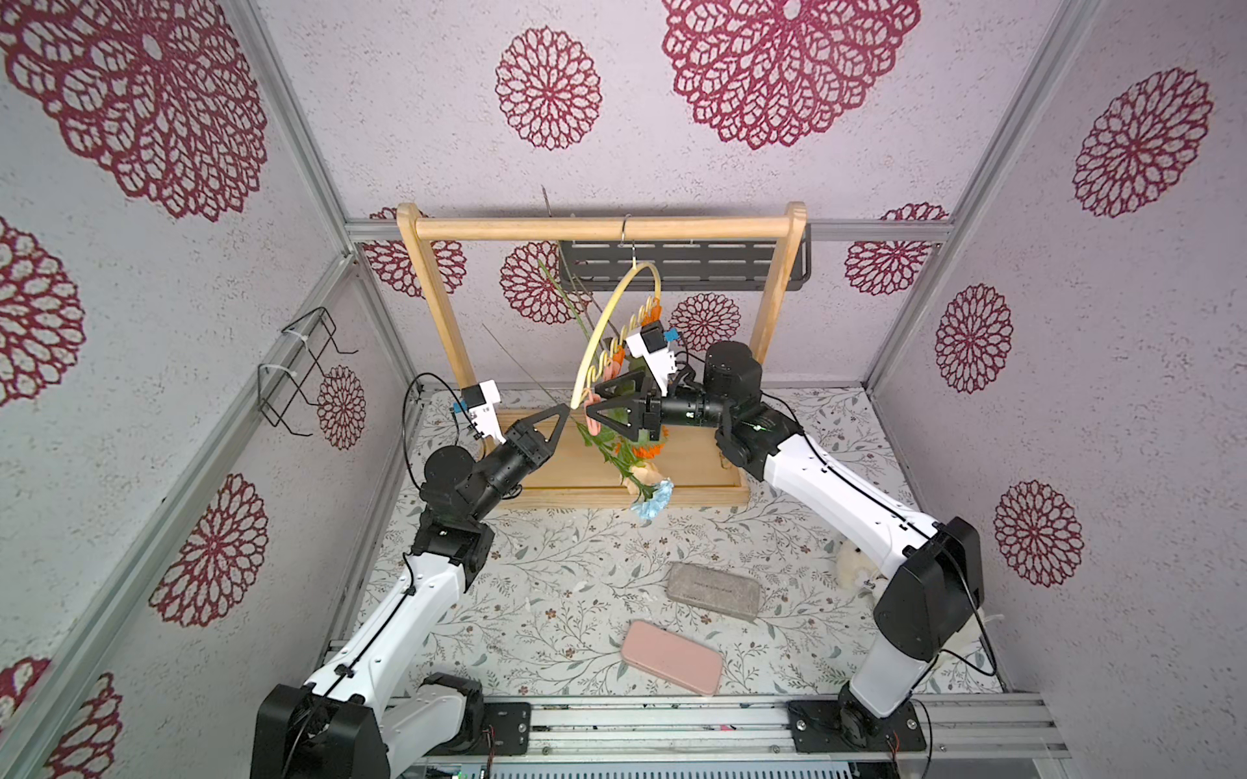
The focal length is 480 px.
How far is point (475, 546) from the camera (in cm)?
59.3
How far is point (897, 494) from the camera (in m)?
1.038
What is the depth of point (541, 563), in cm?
93.8
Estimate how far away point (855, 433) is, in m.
1.137
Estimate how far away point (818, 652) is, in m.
0.834
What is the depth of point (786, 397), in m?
1.221
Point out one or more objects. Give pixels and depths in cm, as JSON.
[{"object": "grey felt pouch", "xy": [732, 595], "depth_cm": 86.1}, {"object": "pink case", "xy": [677, 659], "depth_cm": 80.7}]
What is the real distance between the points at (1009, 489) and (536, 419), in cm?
83.0
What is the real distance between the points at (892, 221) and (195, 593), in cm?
130.4
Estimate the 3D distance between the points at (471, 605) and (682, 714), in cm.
41.1
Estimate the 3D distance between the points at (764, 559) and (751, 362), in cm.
51.2
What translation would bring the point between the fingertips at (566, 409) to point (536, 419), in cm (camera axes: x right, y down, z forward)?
-3.9, 1.6, -2.9
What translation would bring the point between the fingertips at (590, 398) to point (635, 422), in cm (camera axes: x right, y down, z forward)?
6.2, 3.5, -4.5
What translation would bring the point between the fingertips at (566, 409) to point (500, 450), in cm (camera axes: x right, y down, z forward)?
-8.2, 5.8, -5.7
